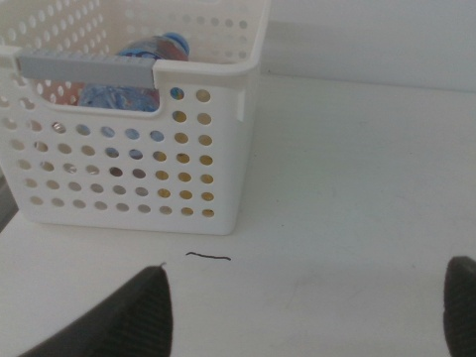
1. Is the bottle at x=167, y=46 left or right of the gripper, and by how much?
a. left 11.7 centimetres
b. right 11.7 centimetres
a
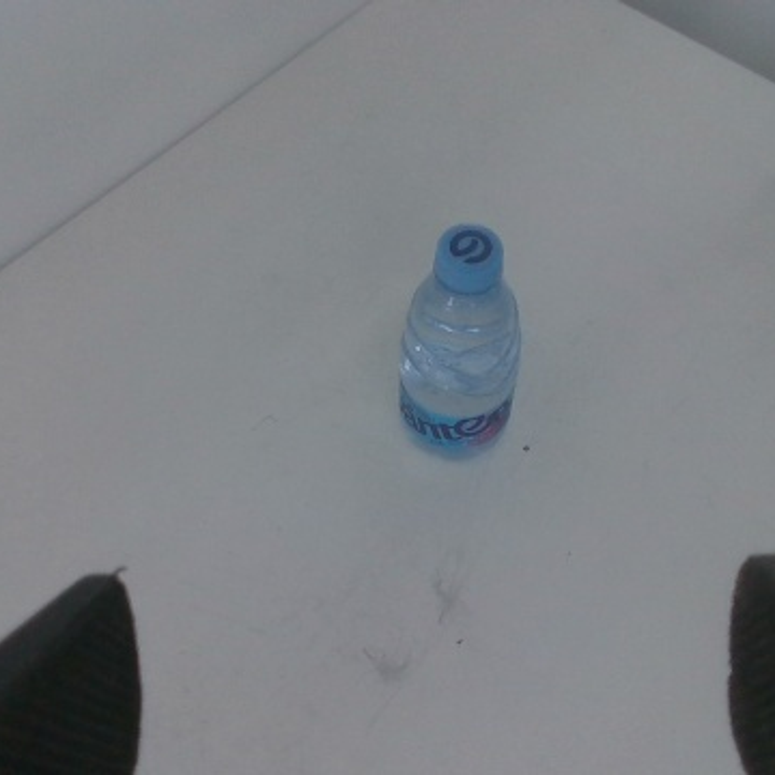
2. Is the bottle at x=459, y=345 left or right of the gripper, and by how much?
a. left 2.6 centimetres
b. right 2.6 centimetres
b
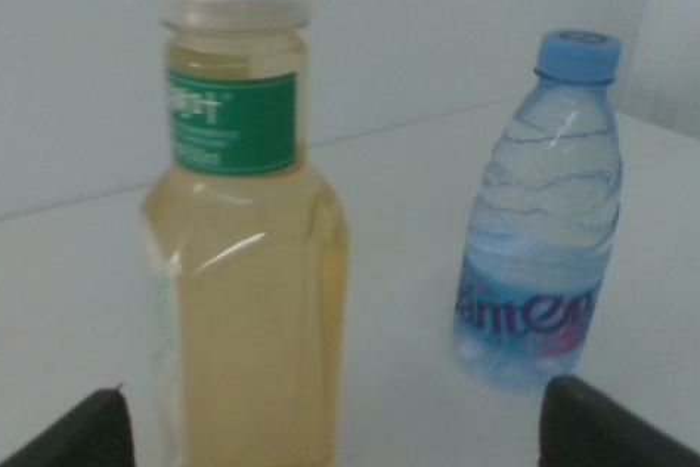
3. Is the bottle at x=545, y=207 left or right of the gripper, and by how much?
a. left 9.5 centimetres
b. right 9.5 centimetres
b
